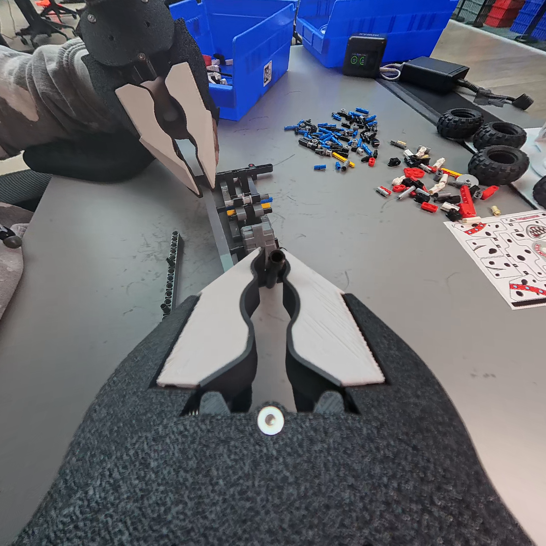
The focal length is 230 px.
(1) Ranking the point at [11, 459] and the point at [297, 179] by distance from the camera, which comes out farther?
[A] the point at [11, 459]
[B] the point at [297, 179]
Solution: B
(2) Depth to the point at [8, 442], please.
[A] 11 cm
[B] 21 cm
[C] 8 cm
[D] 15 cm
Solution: D
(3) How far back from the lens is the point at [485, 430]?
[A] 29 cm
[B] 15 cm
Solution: B
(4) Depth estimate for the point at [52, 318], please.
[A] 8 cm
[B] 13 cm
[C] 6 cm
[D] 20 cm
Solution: D
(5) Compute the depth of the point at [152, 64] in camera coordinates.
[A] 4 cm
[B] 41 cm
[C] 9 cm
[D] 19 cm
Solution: D
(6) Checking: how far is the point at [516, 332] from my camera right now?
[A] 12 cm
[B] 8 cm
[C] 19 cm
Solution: C
